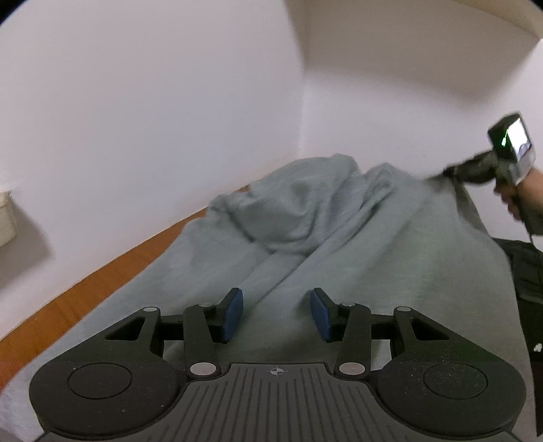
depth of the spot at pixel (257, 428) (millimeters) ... 38
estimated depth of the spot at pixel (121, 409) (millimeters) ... 37
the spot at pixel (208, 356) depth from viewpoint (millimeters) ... 63
